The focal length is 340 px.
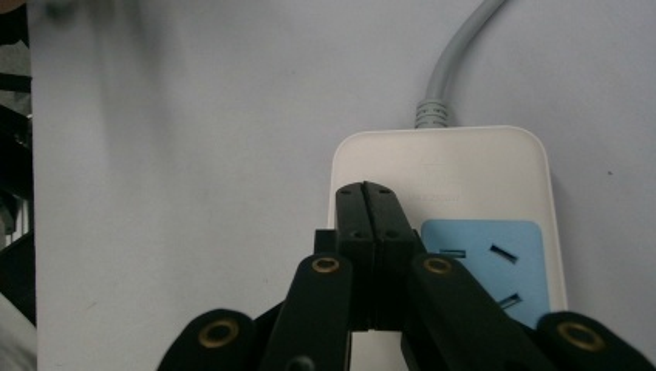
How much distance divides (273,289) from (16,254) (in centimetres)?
33.8

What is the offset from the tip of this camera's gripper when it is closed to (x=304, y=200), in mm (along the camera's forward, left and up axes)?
(40, 19, 0)

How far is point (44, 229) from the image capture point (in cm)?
18.5

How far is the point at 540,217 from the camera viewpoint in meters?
0.099

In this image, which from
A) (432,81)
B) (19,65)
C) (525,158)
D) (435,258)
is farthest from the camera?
(19,65)

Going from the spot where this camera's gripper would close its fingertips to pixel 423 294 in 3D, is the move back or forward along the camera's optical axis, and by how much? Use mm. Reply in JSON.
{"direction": "back", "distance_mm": 50}

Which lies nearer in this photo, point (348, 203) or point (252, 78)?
point (348, 203)

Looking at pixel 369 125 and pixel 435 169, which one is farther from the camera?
pixel 369 125

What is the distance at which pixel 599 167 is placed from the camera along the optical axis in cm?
12.6

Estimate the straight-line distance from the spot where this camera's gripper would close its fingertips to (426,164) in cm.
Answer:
2.8

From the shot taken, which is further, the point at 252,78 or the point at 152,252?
the point at 252,78

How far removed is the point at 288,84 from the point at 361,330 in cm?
13.6

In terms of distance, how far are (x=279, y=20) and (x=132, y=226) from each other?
0.138 metres

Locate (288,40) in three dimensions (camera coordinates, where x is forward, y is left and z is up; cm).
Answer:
(18.6, 2.2, 8.0)

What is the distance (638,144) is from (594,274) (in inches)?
2.08

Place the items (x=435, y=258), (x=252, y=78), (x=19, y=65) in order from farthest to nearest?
(x=19, y=65) → (x=252, y=78) → (x=435, y=258)

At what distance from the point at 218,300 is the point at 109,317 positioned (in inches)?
2.28

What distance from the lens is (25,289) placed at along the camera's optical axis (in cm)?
29.3

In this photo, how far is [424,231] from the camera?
106mm

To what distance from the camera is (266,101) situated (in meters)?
0.176

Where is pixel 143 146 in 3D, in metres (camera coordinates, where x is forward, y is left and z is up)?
(0.188, 0.103, 0.022)

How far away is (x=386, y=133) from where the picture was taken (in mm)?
121

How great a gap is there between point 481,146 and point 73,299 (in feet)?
0.651

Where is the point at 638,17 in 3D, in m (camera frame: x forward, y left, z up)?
(0.141, -0.130, 0.070)

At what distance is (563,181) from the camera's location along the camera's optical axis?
128mm

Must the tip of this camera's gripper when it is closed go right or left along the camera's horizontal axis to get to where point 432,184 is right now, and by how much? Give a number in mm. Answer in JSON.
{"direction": "right", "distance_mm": 26}

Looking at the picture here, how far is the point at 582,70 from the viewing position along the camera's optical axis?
0.140 metres
